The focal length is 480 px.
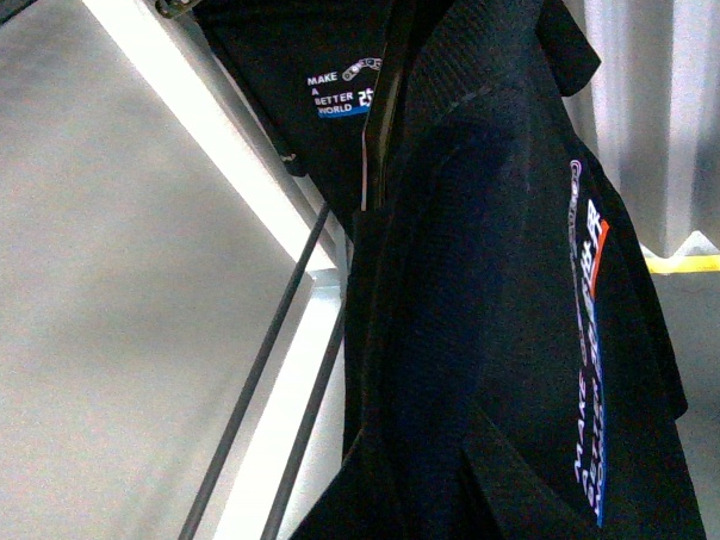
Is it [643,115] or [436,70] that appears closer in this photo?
[436,70]

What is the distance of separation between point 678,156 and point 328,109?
0.776 meters

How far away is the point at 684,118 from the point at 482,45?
1137 millimetres

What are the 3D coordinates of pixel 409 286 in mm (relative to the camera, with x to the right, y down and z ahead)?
(7, 2, 67)

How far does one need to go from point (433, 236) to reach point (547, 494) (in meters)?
0.039

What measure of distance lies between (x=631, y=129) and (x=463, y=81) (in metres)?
1.153

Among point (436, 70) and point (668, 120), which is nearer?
point (436, 70)

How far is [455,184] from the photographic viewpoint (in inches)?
2.67

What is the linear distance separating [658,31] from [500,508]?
1069 millimetres

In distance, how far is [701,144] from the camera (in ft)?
3.280

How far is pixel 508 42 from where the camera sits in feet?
0.253

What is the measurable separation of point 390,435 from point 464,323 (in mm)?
19

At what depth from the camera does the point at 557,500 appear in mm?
63

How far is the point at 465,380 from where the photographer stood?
70mm

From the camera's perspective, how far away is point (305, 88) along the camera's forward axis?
942 mm

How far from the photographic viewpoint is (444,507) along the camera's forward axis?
0.223 feet

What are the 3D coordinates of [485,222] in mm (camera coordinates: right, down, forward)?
(18, -7, 69)

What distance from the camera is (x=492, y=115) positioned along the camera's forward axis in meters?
0.070

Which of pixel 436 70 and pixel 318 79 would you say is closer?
pixel 436 70

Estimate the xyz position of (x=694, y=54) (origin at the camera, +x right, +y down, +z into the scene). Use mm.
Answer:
(622, -401, 870)

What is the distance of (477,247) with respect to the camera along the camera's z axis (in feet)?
0.224
